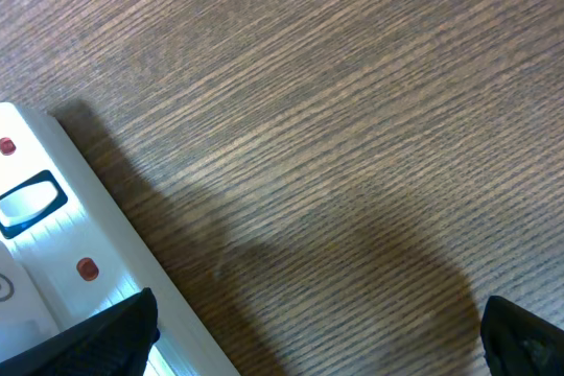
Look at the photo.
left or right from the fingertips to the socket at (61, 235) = left
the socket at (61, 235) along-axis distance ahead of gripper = 0.7 inches
